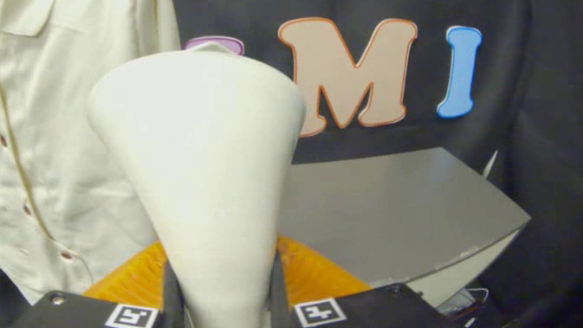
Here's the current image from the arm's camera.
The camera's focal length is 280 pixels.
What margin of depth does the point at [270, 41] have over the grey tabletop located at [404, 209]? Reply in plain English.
It's 11.1cm farther away.
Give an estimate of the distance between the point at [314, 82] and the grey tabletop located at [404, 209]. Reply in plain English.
Looks like 36.0cm.
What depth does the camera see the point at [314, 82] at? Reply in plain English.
About 58.6cm.
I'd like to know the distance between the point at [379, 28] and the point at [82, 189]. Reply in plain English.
Approximately 64.1cm.
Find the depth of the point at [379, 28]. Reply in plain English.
I'd say 53.8cm.
